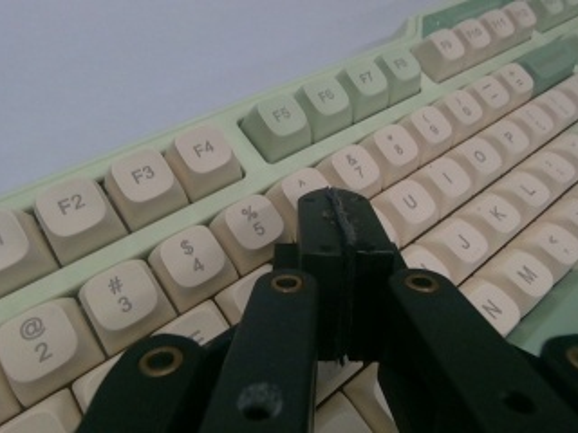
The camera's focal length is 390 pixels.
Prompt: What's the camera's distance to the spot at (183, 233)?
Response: About 9.9 centimetres.

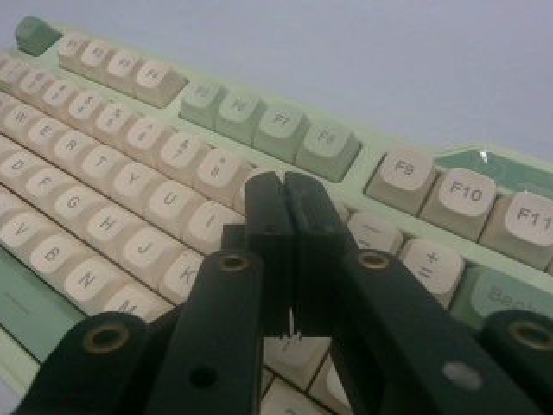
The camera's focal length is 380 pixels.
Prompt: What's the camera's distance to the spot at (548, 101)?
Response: About 18.6 centimetres.

